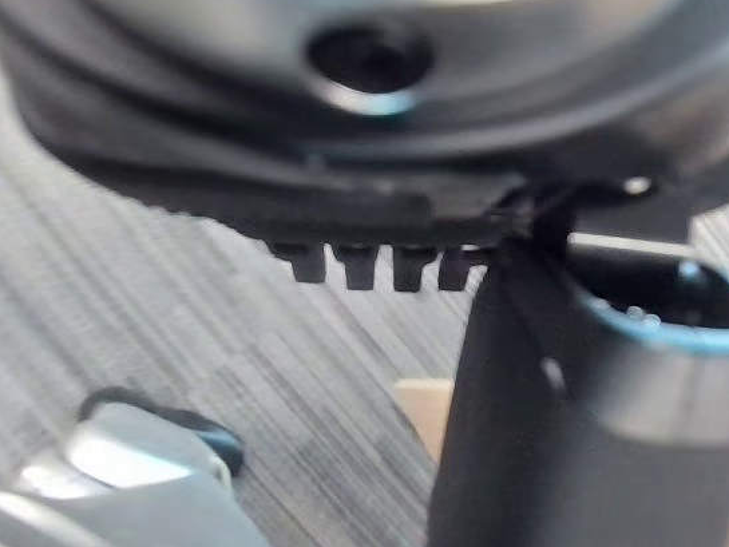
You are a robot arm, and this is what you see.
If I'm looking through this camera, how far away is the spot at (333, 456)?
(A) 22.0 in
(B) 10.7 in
(A)
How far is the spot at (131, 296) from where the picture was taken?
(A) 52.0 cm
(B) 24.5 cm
(A)
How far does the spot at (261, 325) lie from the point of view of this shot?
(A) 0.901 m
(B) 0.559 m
(B)
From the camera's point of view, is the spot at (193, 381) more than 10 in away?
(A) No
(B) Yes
(B)
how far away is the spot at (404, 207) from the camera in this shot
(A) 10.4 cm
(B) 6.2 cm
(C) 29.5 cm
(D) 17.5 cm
(B)
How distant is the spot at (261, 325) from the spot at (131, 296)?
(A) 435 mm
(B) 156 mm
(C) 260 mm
(B)
